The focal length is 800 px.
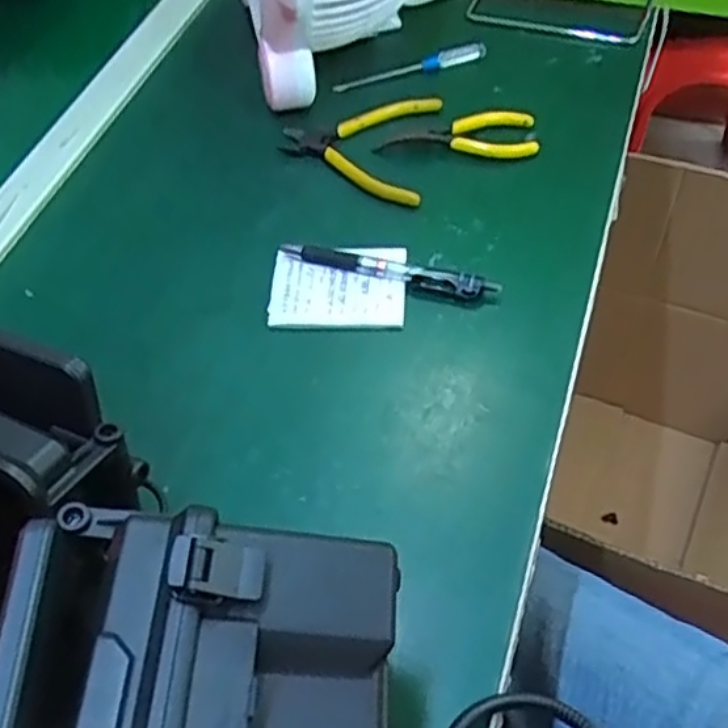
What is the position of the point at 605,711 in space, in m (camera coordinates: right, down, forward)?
(0.151, 0.217, 0.494)

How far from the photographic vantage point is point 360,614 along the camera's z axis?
11.78 inches

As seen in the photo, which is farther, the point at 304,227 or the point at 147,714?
the point at 304,227

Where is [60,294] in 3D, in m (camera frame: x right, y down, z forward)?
(-0.207, -0.047, 0.545)

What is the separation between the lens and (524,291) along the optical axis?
0.511 metres

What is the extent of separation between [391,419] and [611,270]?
675mm

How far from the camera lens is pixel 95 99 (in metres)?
0.661

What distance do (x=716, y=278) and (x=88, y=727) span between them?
90.9 cm

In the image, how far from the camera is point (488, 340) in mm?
494

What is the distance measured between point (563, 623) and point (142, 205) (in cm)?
42.1

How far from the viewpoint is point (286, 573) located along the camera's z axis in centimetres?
30.2

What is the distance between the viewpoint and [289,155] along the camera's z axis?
0.610 metres

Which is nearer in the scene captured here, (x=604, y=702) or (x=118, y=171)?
(x=604, y=702)

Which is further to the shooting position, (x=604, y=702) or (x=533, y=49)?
(x=533, y=49)

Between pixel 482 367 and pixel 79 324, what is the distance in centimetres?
26.6

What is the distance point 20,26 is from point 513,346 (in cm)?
71.6

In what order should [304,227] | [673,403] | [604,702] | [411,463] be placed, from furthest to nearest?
[673,403] → [304,227] → [604,702] → [411,463]

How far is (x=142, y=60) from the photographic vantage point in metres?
0.664

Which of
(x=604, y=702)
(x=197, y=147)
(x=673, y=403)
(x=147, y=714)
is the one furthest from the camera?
(x=673, y=403)

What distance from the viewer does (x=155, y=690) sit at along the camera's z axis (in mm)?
271

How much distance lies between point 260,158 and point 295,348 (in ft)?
0.634

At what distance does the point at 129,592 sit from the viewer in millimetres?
289

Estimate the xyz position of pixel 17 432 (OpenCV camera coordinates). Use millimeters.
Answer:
(-151, 30, 345)
